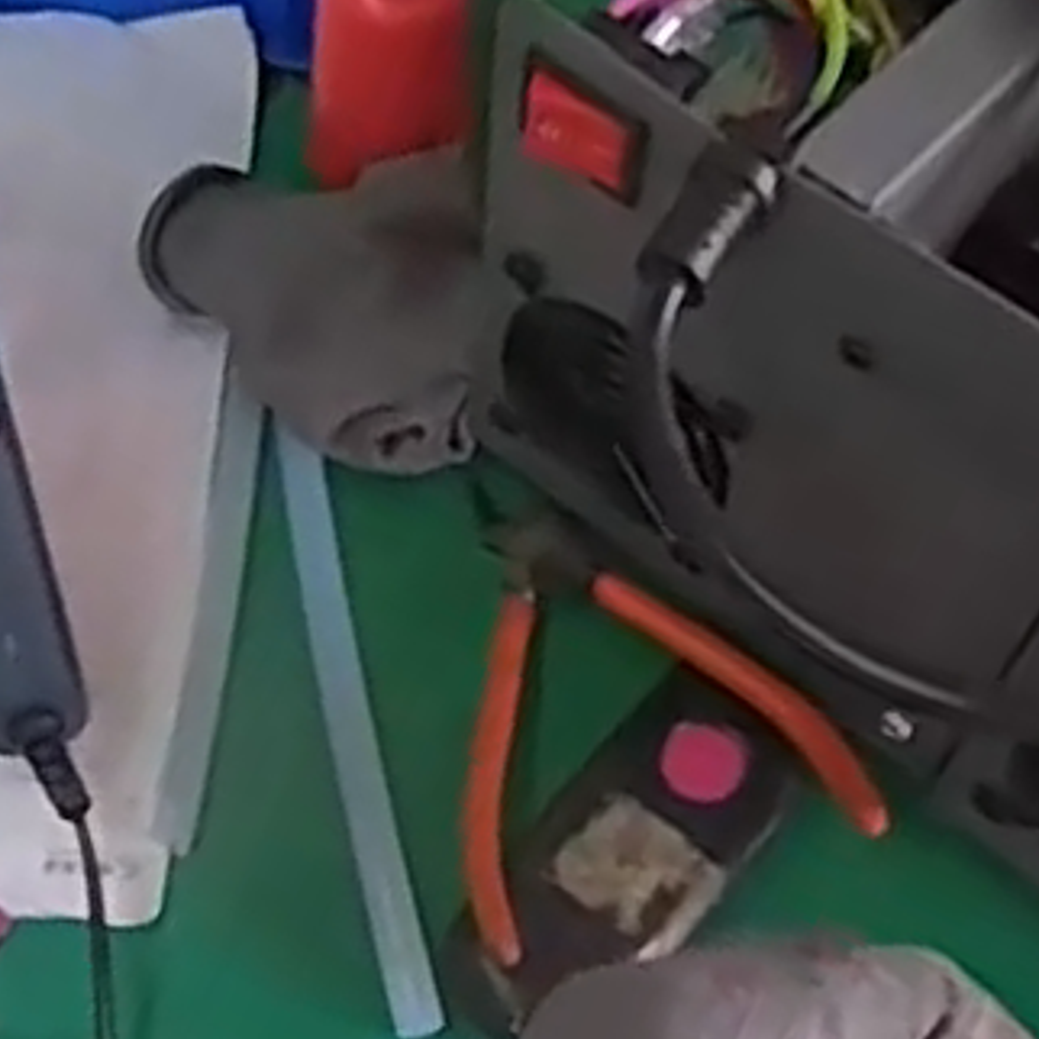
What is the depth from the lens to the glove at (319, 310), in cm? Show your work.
Opposite edges: (152, 289), (495, 289)
Physical size across the view ≈ 9.7 cm
Apparent size = 495 − 152 = 343 px
Focal length ≈ 1890 px
Distance = focal length × physical size ÷ apparent size = 1890 × 9.7 ÷ 343 = 53.4 cm
